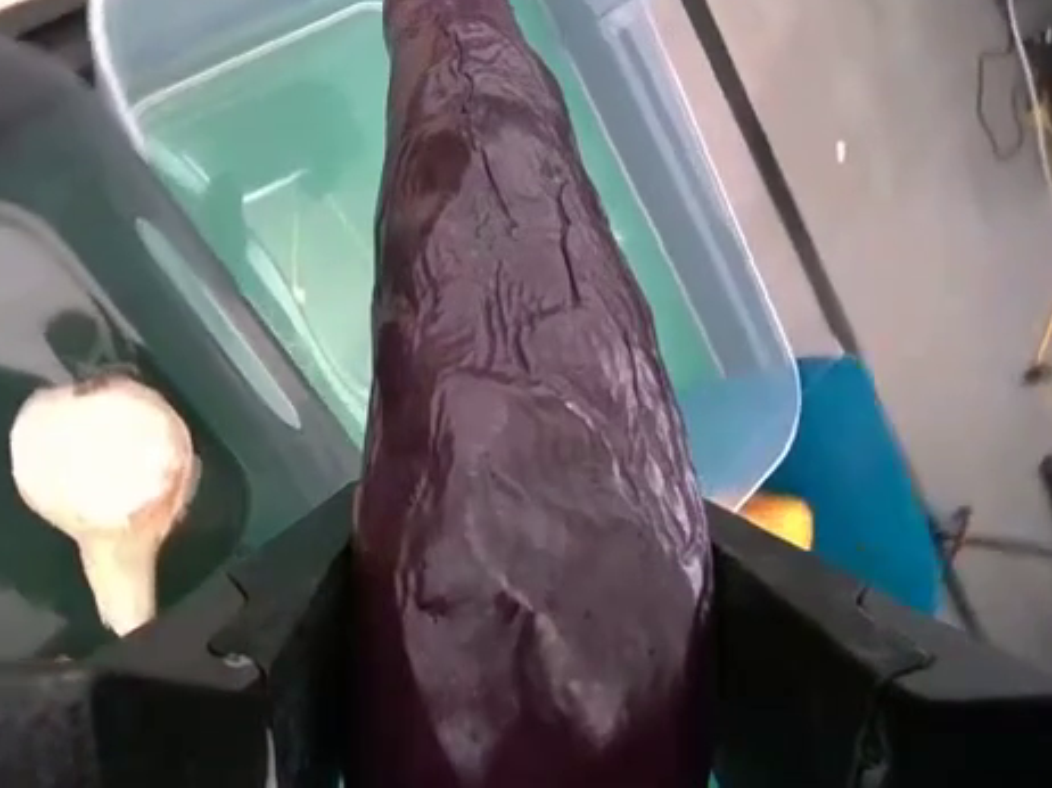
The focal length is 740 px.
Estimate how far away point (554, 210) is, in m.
0.092
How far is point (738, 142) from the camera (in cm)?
171.6
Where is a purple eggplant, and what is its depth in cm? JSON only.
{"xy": [522, 401], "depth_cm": 7.7}
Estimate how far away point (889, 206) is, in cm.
202.1
